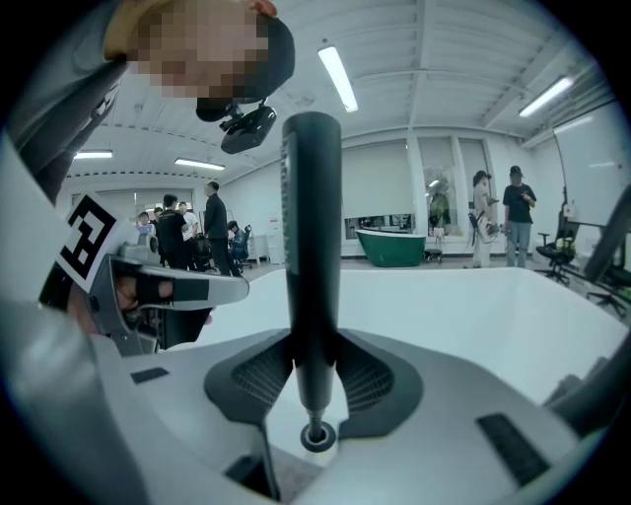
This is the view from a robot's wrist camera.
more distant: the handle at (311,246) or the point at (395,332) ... The point at (395,332).
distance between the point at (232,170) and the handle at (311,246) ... 5.02 meters.
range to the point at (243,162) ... 3.04 meters.
